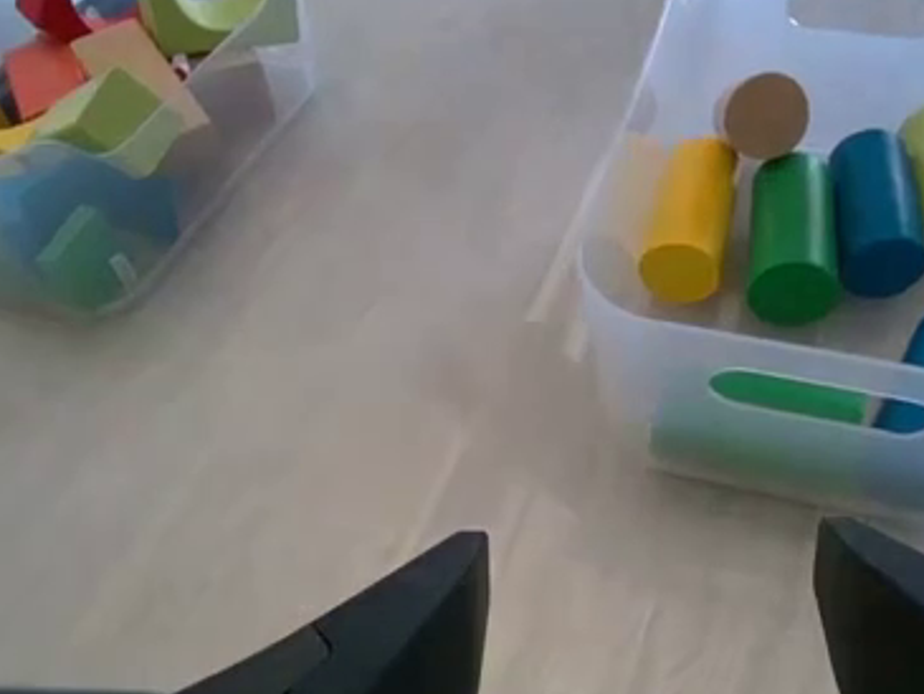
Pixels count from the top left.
The yellow cylinder @ (x=684, y=246), when compared with the blue cylinder @ (x=877, y=188) in the photo, sits on the left.
to get centred horizontally in the frame, the green cylinder @ (x=791, y=295) needs to go left.
the on-screen vertical direction for getting the blue cylinder @ (x=877, y=188) to the green cylinder @ (x=791, y=295) is down
